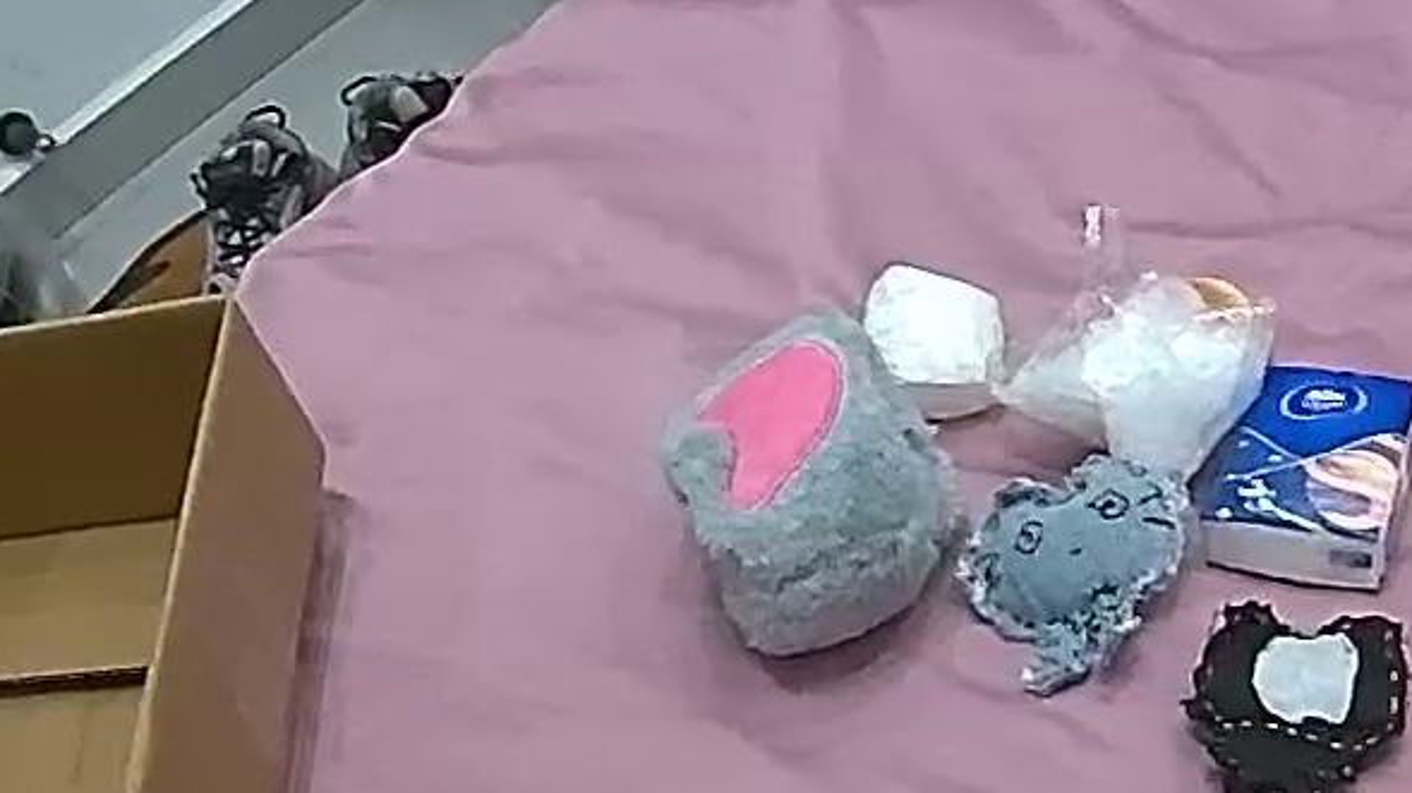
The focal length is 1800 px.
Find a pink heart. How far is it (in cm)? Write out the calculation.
Location: (804, 487)
Edges: (741, 354), (880, 633)
Span in pixels = √((880 - 741)² + (633 - 354)²) = 312 px
Real span ≈ 8.7 cm
Distance = focal length × real span / span in pixels = 1800 × 8.7 / 312 = 50.2 cm
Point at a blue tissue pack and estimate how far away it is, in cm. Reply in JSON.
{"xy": [1312, 475], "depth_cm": 46.7}
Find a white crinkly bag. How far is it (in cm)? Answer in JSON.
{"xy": [1135, 365], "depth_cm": 49.6}
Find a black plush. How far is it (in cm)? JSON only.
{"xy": [1298, 707], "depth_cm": 41.6}
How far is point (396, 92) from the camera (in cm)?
146.2
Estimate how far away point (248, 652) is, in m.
0.514
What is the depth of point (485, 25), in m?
1.780
